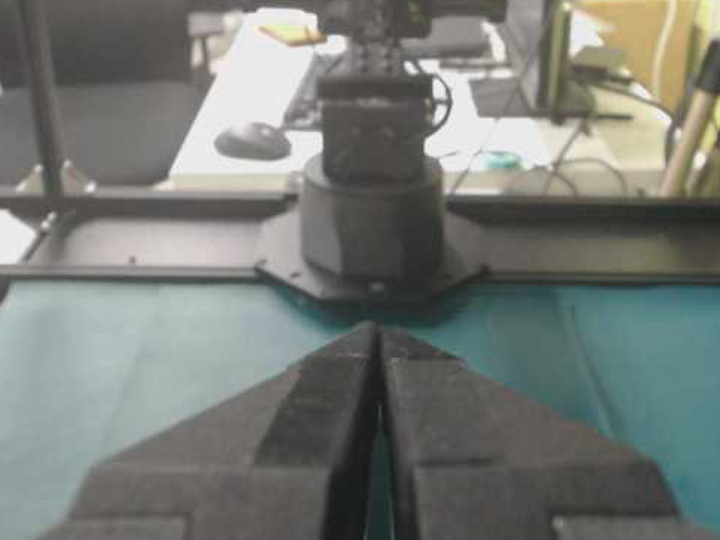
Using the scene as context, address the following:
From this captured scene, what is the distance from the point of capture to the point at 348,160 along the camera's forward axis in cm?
73.8

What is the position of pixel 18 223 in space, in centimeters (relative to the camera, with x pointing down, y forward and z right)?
(-4.4, 91.7, -32.1)

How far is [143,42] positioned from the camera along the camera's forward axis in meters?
2.06

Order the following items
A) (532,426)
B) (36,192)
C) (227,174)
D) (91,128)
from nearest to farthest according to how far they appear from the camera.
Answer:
1. (532,426)
2. (36,192)
3. (227,174)
4. (91,128)

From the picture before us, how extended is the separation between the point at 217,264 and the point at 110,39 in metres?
1.35

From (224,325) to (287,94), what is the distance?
90.0 cm

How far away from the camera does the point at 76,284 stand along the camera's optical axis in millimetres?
799

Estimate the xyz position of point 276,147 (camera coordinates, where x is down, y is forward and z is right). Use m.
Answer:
(-0.168, 1.332, -0.114)

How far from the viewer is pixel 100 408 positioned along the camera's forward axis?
0.64 meters

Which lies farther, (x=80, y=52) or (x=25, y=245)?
(x=80, y=52)

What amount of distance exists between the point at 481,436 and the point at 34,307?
2.349 feet

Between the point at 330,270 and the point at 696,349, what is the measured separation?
293 millimetres

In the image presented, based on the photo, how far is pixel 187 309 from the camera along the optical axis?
765 millimetres

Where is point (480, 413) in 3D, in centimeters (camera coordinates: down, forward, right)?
(1.6, 10.6, 1.3)

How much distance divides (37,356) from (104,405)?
0.09 meters

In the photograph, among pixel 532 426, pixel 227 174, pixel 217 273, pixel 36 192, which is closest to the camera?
pixel 532 426

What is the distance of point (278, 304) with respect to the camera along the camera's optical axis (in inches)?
30.50

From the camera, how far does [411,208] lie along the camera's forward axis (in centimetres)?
75.2

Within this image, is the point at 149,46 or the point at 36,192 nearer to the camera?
the point at 36,192

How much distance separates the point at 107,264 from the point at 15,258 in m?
0.09

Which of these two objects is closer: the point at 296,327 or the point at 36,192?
the point at 296,327

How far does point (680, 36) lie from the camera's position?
2.12 meters

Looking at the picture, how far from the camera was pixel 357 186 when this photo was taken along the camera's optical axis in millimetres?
745
